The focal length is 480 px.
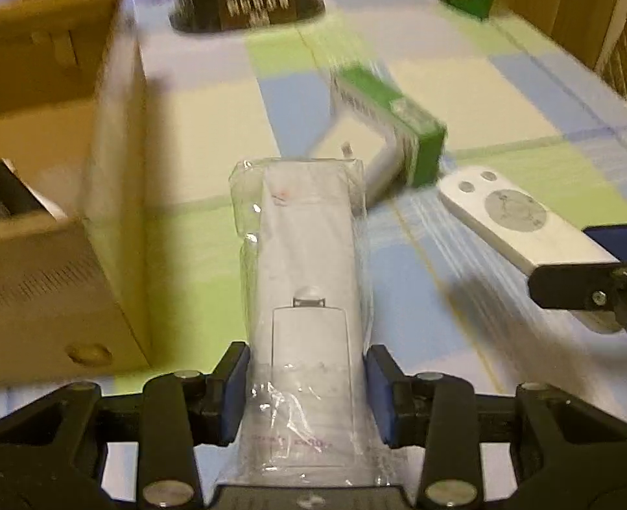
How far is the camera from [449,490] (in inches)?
2.45

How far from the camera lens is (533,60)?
55.7cm

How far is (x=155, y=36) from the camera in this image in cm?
55.9

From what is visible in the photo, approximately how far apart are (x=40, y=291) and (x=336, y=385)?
5.64 inches

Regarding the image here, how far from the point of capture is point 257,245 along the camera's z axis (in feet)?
0.587

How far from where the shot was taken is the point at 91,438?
0.080 meters

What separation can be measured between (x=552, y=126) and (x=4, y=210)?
50.4cm

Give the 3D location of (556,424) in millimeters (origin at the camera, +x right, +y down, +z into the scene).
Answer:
(44, 31, 76)

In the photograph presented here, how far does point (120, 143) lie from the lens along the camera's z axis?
0.276 m

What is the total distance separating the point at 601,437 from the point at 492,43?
627 mm

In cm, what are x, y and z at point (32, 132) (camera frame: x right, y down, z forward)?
(-28.8, -12.4, 42.4)

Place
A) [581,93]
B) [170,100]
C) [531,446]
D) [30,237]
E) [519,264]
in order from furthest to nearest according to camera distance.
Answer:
[581,93], [170,100], [519,264], [30,237], [531,446]

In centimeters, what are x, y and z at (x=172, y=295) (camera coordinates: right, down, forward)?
(-9.2, 2.7, 30.8)

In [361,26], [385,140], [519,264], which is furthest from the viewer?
[361,26]

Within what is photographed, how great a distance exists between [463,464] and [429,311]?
24.3cm

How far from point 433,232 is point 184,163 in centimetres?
21.2

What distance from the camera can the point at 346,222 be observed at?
185 mm

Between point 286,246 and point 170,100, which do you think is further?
point 170,100

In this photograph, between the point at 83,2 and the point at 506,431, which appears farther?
the point at 83,2

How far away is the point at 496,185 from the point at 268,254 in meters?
0.119

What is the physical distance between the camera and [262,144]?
41.4cm

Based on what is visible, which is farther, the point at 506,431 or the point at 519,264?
the point at 519,264

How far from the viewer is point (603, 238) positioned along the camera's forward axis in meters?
0.196
